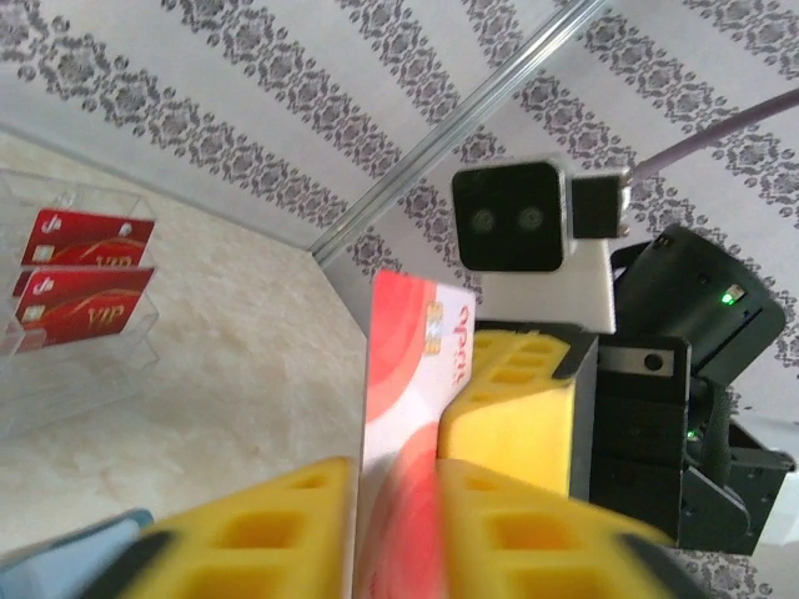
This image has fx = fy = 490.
For the jaws to point directly at the card at (412, 374), the camera frame direction is up.
Ignoring sideways offset, the card at (412, 374) is ahead of the fingertips along the tool axis by 0.014 m.
